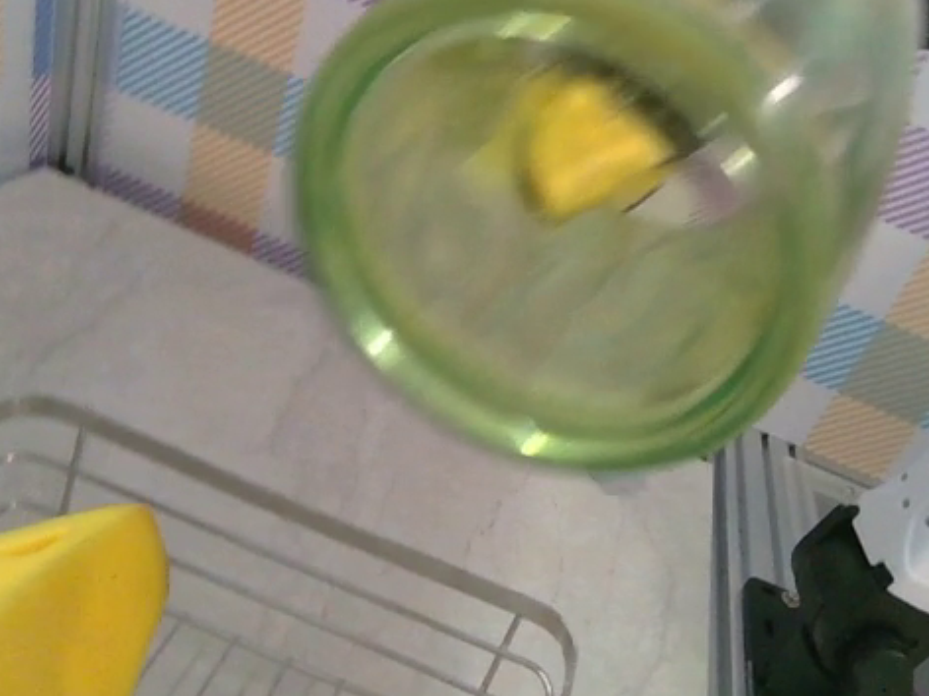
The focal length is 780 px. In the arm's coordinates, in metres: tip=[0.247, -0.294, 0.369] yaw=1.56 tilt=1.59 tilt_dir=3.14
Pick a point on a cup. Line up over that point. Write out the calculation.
Cup: at (605, 134)
Where the gripper would land: (550, 546)
Error right in the picture ≈ -0.011 m (as if seen from straight overhead; perspective puts the point's pixel right of the landing spot)
Error up in the picture ≈ 0.004 m
Picture right, in the arm's axes = (cos(yaw), sin(yaw)) = (cos(1.56), sin(1.56)) = (0.011, 1.000)
Picture up, in the arm's axes = (-sin(yaw), cos(yaw)) = (-1.000, 0.011)
Move = error right × picture right + error up × picture up = -0.011 × (0.011, 1.000) + 0.004 × (-1.000, 0.011) = (-0.004, -0.011) m
Target = tip + move = (0.247, -0.294) + (-0.004, -0.011) = (0.243, -0.305) m
Length of the move = √((-0.004)² + (-0.011)²) = 0.012 m
Lined up to begin with (within 0.02 m)? 0.012 < 0.02, so yes
